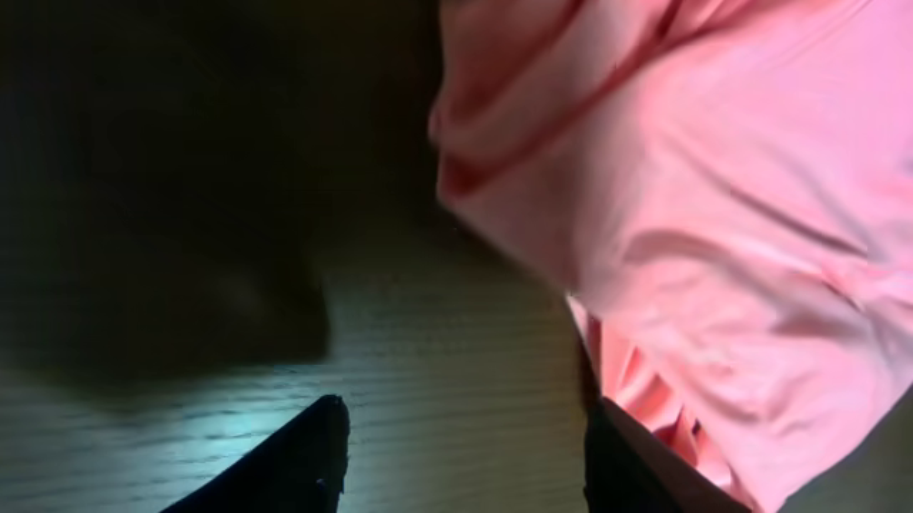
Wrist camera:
* **the pink garment seen at column 674, row 136 left/right from fingers:** Right by 2.5 inches
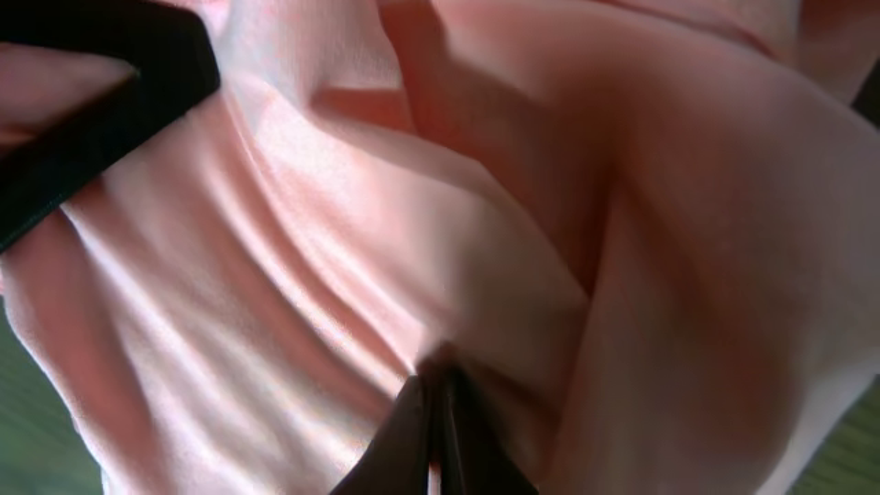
* **the pink garment seen at column 554, row 183 left/right from fingers:** Right by 1.0 inches
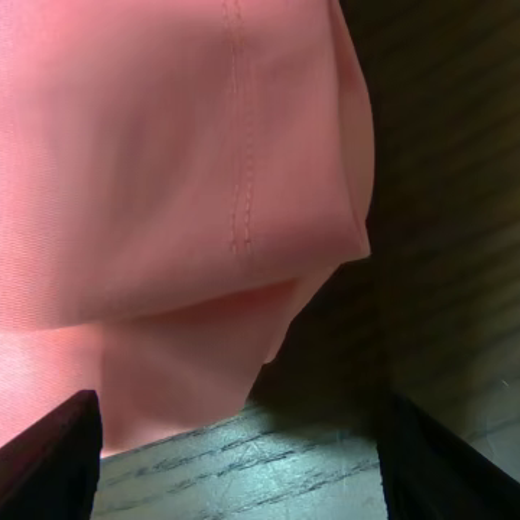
* **the pink garment seen at column 78, row 165 left/right from fingers:** Left by 1.3 inches
